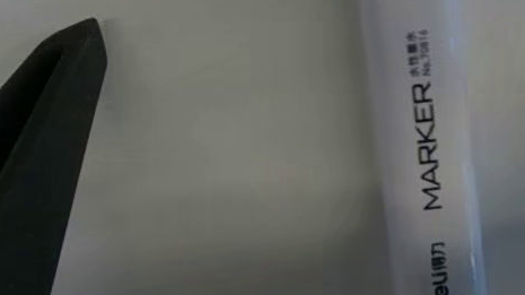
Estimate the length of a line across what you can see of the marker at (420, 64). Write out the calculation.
True size: about 1.6 cm
Opposite edges: (366, 70), (463, 61)
Apparent size = sqrt((463 - 366)^2 + (70 - 61)^2) = 97 px
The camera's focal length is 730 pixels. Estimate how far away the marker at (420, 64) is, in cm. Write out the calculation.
Distance = focal length * true size / apparent size = 730 * 1.6 / 97 = 12.0 cm
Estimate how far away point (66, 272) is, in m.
0.138
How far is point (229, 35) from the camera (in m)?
0.134
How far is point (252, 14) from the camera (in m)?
0.134
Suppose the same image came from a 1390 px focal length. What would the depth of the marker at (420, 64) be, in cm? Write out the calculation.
Distance = focal length * true size / apparent size = 1390 * 1.6 / 97 = 22.9 cm
